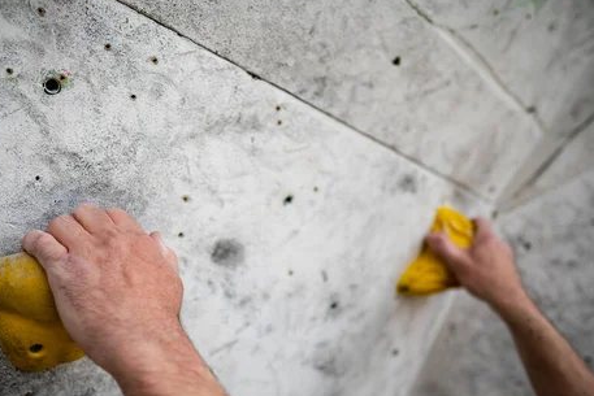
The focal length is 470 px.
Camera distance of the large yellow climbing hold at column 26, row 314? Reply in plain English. 40.2 cm or so.
